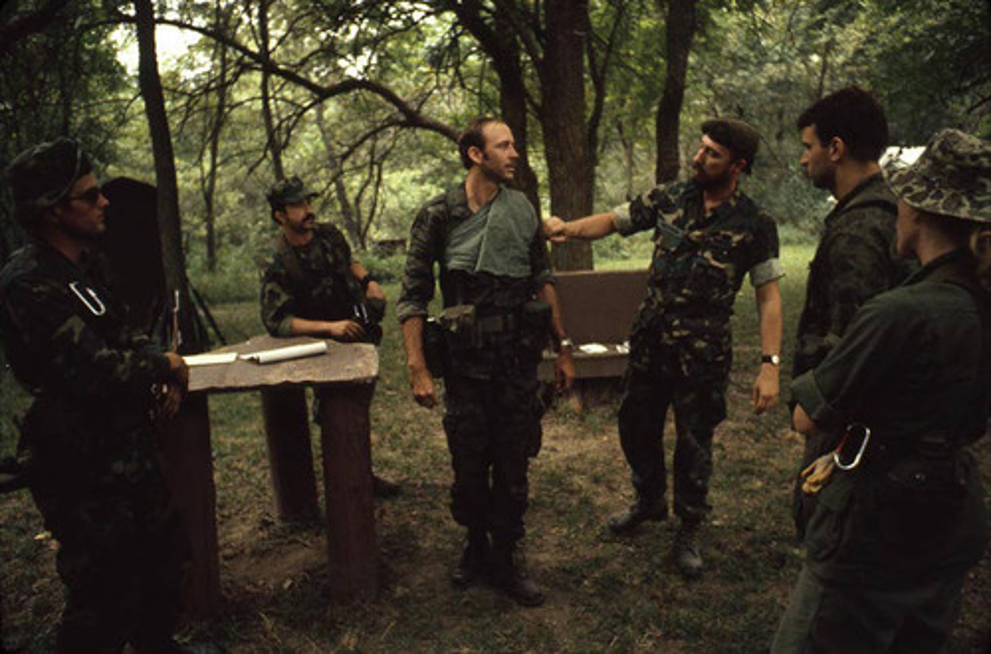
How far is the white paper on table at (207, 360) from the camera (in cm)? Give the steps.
Opposite edges: (183, 361), (237, 357)
Actual span ≈ 28.5 cm
Span in the image = sqrt((237 - 183)^2 + (361 - 357)^2) = 54 px
Focal length ≈ 730 px
Distance from the camera = focal length * actual span / span in the image = 730 * 28.5 / 54 = 385.3 cm
